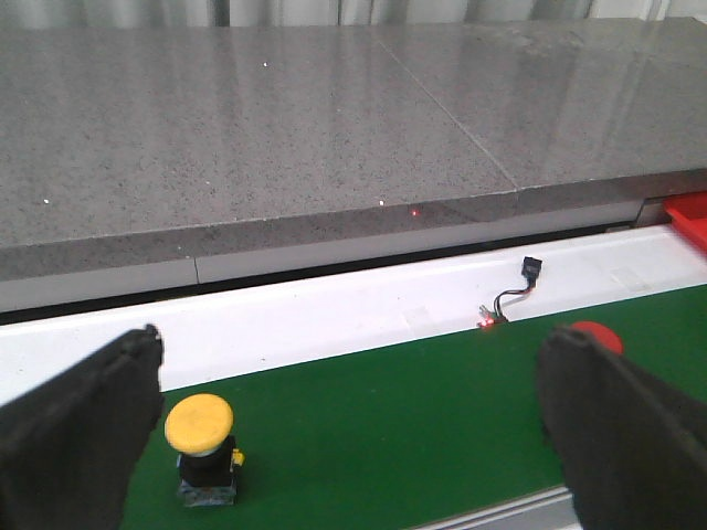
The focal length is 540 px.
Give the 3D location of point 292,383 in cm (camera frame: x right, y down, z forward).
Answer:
(-4.9, 11.4, 43.0)

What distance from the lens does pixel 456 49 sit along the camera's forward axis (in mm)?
1032

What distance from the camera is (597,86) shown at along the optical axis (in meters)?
0.919

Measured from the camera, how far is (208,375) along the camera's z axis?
1.684ft

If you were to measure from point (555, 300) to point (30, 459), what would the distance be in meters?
0.625

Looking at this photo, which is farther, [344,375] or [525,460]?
[344,375]

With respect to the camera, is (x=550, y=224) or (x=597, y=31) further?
(x=597, y=31)

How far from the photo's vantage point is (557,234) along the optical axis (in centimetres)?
72.9

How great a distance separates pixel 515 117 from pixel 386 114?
192 millimetres

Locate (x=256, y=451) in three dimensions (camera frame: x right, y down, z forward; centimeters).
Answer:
(-6.9, 14.9, 38.4)

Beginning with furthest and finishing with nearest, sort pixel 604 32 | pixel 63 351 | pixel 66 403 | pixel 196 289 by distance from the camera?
pixel 604 32, pixel 196 289, pixel 63 351, pixel 66 403

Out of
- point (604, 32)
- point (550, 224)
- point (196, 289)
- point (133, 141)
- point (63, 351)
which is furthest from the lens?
point (604, 32)

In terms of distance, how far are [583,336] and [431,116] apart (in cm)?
72.2

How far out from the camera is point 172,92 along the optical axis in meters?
0.787

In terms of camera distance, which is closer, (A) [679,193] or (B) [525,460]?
(B) [525,460]

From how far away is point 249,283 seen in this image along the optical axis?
62.5 centimetres

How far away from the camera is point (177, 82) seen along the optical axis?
32.13 inches

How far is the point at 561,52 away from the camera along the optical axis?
1058 millimetres

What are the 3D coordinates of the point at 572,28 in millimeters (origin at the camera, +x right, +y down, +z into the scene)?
(479, -466, 1198)

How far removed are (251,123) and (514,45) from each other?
60.8cm

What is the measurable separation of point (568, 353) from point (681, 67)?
3.787 ft

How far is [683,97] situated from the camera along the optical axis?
909 mm

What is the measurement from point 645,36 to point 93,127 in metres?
1.121
